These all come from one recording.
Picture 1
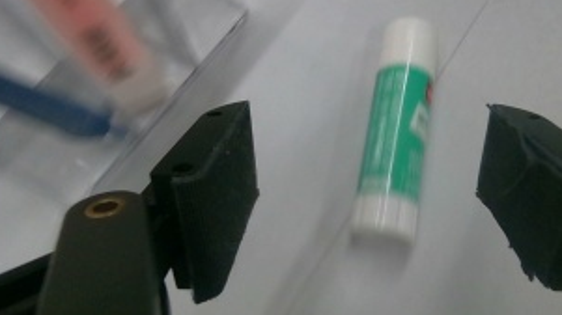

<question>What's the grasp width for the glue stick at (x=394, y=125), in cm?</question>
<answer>approx. 2.3 cm</answer>
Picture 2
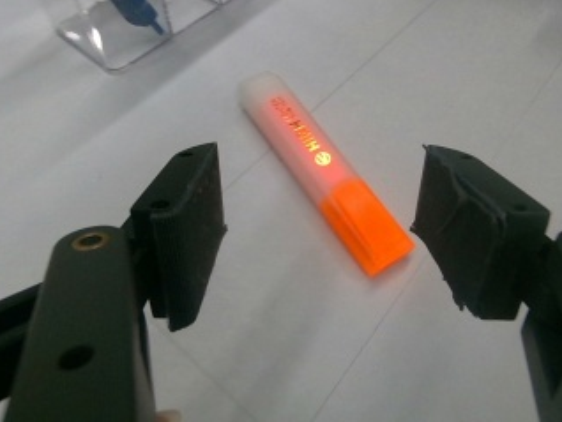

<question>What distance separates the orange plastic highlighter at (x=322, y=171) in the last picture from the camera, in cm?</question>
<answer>approx. 17.6 cm</answer>
